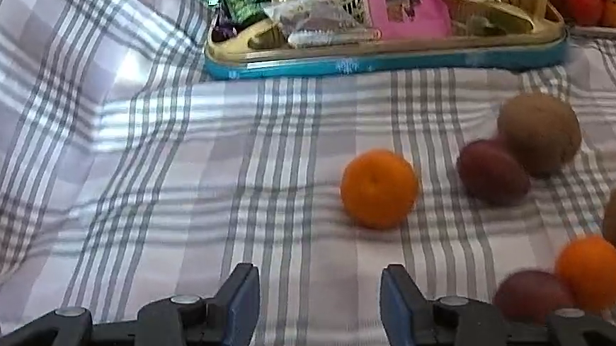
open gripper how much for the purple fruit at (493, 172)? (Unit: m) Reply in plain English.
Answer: The true width of the purple fruit at (493, 172) is 0.046 m.
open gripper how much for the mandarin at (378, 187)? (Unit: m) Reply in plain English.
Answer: The true width of the mandarin at (378, 187) is 0.043 m.
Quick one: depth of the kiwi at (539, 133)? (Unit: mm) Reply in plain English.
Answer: From the lens, the kiwi at (539, 133) is about 299 mm away.
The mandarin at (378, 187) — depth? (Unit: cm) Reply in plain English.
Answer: The depth of the mandarin at (378, 187) is 28.3 cm.
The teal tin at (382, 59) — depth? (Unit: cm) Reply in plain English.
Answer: The teal tin at (382, 59) lies at roughly 39.5 cm from the camera.
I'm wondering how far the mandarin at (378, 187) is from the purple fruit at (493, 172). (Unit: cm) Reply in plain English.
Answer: As the crow flies, the purple fruit at (493, 172) to the mandarin at (378, 187) is 6.8 cm.
